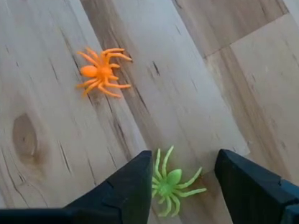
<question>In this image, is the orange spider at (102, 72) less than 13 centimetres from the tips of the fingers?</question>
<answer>yes</answer>
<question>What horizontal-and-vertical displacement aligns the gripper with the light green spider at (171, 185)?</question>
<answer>left: 0.9 centimetres, down: 0.2 centimetres</answer>
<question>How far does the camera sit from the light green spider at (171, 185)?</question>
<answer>about 9.4 centimetres</answer>
